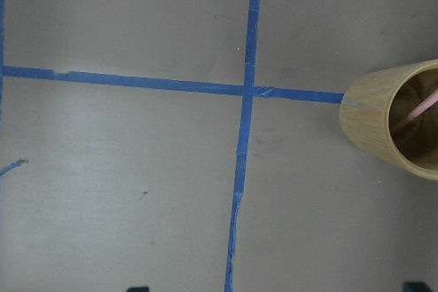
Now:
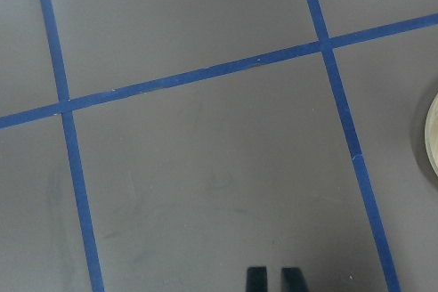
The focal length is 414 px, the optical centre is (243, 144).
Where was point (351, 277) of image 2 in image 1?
out of view
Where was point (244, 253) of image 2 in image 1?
[384, 18]
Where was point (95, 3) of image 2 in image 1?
out of view
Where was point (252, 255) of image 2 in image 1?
[390, 22]
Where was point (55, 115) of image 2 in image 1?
out of view
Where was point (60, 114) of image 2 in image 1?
out of view
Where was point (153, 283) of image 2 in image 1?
[301, 18]
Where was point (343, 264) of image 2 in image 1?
out of view
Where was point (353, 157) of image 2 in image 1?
out of view
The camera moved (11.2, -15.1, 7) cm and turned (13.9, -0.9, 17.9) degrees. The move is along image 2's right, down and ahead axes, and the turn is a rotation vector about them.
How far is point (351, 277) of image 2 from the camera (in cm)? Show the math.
In image 1: out of view, so can't triangulate
Depth ≈ 34.1 cm
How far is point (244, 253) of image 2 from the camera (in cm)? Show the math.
In image 1: (384, 18)
Lens distortion: small
Corrected for the turn = (384, 18) rotated by (-13.9, 0.9, -17.9) degrees = (355, 84)
Parallax in y = 84 - 253 = -169 px
Pixels from centre = 84 - 144 = -60 px
Depth = (focal length * move down - pixels from centre * move ahead) / parallax = (414 * (-15.1) - (-60) * 7) / (-169) = (-6251.4 - (-420)) / (-169) = -5831.4 / (-169) = 34.5 cm
